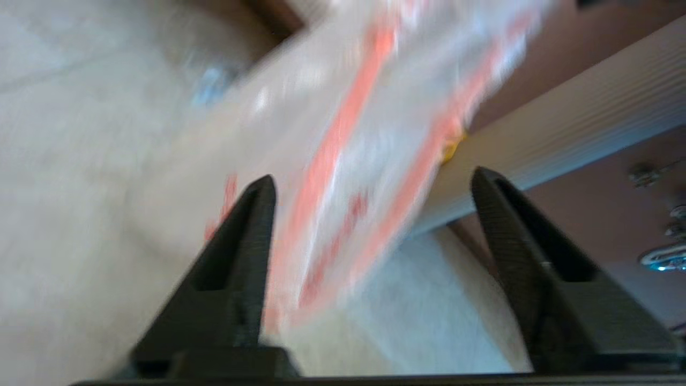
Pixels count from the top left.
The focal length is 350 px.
Relative to the camera, the spot at (194, 87) sits at a depth of 0.845 meters.
The depth of the spot at (132, 145) is 0.711 meters.
The straight-line distance between the spot at (81, 99) and the spot at (570, 106) is 0.912 meters.
The spot at (46, 102) lies at roughly 0.651 meters from the camera.
Seen from the camera, the spot at (570, 106) lies at a depth of 0.574 meters.
In this image, the depth of the spot at (199, 95) is roughly 0.813 meters.
From the viewpoint of this photo, the spot at (88, 196) is 0.621 meters away.
From where the picture was taken, the spot at (81, 99) is about 0.692 meters away.
